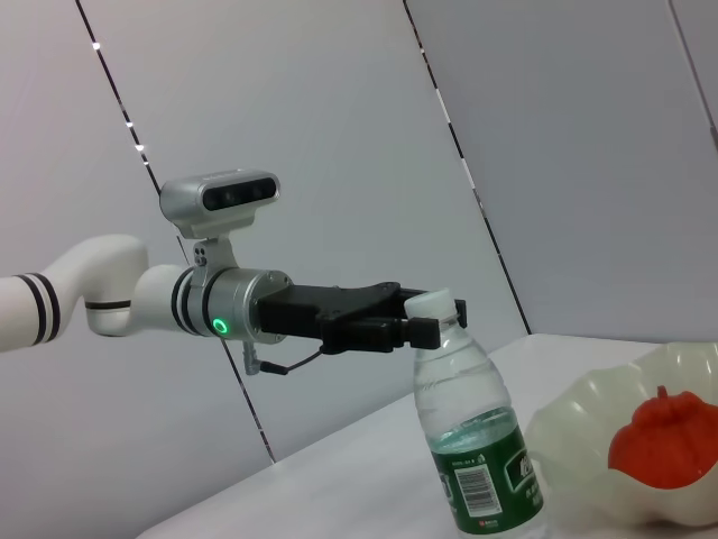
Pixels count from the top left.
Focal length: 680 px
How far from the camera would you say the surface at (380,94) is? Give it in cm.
96.0cm
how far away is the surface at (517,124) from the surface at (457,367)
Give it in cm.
49.2cm
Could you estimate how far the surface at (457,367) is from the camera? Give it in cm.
44.2cm
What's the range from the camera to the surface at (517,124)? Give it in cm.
84.9cm
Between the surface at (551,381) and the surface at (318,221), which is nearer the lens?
the surface at (551,381)
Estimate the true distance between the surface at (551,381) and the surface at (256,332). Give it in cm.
40.4cm
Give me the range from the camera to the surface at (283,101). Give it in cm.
92.1cm
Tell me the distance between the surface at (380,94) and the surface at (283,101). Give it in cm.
14.0cm
